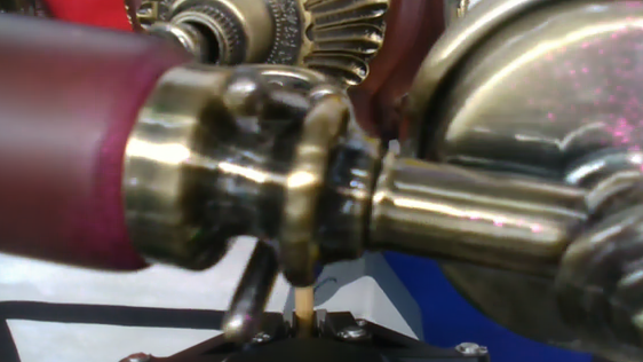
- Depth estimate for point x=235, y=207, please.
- About 6.3cm.
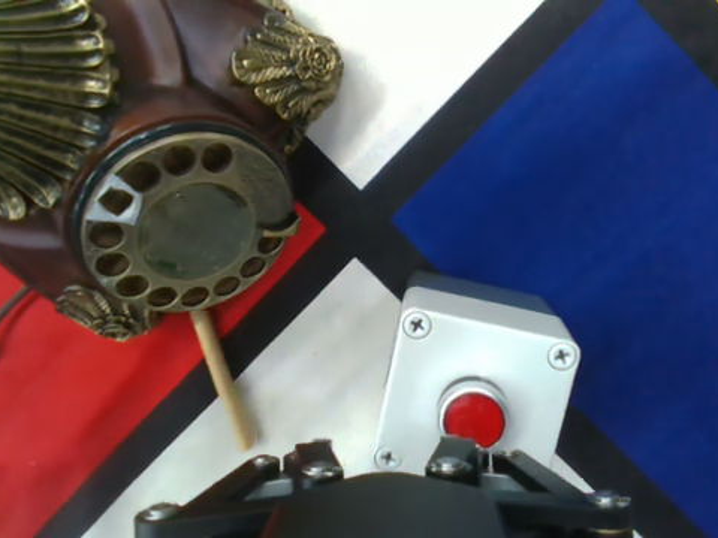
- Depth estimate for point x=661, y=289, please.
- About 33.8cm.
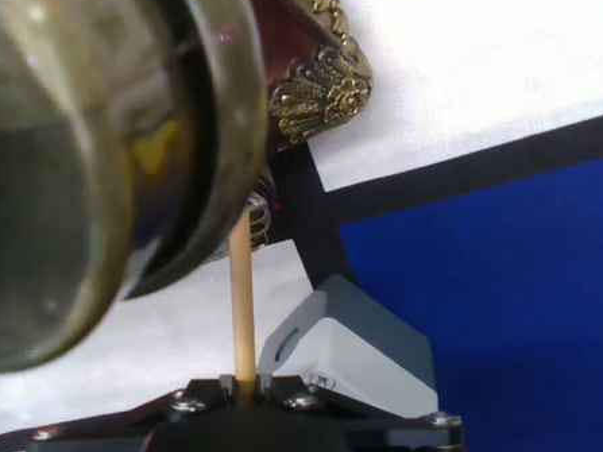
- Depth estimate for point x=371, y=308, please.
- About 34.3cm.
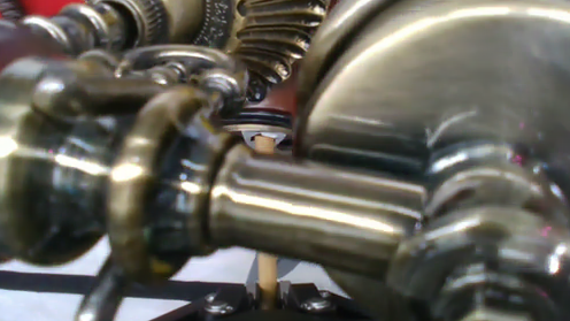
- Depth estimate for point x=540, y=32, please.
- About 5.6cm.
